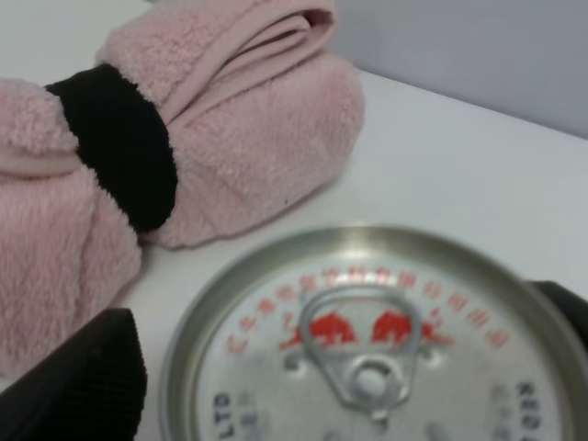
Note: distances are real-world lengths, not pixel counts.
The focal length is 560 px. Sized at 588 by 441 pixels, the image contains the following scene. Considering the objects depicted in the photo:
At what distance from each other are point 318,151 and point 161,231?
0.06 m

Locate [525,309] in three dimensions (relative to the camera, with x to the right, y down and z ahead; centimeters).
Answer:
(3.5, 1.4, 8.6)

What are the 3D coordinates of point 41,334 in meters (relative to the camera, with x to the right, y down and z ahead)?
(-0.069, 0.031, 0.152)

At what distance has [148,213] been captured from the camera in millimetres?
183

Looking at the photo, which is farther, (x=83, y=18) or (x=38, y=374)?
(x=83, y=18)

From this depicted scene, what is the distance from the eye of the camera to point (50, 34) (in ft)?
1.20

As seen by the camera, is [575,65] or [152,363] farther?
[575,65]

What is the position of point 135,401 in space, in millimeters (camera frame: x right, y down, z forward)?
(-31, 35, 108)

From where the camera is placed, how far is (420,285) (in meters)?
0.09

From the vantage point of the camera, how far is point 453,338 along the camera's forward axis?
3.31 inches

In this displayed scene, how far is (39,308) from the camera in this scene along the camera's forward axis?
0.15 m

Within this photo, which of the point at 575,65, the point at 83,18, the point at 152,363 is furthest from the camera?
the point at 83,18

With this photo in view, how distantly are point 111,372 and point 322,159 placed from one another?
12.1 centimetres

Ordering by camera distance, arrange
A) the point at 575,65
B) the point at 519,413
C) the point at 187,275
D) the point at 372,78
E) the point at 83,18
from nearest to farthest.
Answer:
the point at 519,413
the point at 187,275
the point at 575,65
the point at 372,78
the point at 83,18

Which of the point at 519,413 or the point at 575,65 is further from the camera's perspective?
the point at 575,65

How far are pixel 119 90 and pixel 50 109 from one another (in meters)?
0.02

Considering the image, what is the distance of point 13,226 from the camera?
0.466ft

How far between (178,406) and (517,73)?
0.779 ft

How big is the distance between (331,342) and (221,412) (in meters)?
0.02

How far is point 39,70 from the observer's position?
0.33 metres

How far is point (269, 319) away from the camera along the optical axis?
0.285 ft

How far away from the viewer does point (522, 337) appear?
0.08 m

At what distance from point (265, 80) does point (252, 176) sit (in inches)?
1.26
